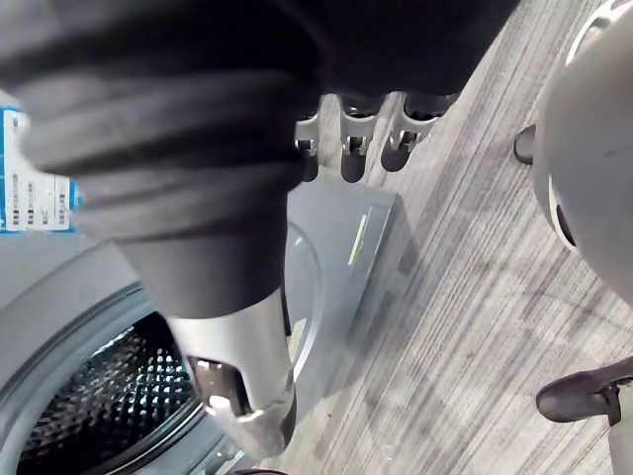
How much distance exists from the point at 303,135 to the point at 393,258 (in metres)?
0.496

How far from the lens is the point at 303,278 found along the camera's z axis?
14.40 inches

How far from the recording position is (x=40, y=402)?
0.605ft

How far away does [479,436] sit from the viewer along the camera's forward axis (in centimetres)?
55.0

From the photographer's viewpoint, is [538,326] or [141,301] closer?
[141,301]

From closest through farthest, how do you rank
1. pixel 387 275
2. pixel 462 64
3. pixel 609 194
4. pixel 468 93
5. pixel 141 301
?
1. pixel 462 64
2. pixel 609 194
3. pixel 141 301
4. pixel 468 93
5. pixel 387 275

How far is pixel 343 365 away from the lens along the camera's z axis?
648 millimetres

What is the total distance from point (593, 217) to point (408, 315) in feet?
1.470

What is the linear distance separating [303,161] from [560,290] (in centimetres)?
57.1

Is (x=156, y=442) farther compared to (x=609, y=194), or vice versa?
(x=156, y=442)

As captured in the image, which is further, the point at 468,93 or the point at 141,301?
the point at 468,93

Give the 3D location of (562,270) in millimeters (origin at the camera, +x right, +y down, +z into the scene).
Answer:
(391, 35, 461)

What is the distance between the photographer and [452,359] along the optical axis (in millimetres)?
560

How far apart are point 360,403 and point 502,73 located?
685mm

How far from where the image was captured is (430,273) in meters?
0.565

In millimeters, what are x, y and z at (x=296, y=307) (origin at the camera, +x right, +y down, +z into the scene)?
(-15, 76, 384)

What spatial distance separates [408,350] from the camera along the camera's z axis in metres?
0.604

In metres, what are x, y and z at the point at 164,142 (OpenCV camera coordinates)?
(-0.020, -0.015, 0.042)

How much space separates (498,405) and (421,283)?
245 mm

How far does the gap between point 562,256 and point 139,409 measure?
2.211 feet

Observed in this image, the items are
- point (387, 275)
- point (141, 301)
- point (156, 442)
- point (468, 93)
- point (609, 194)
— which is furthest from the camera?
point (387, 275)

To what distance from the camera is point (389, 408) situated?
642 mm

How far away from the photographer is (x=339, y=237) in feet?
1.312
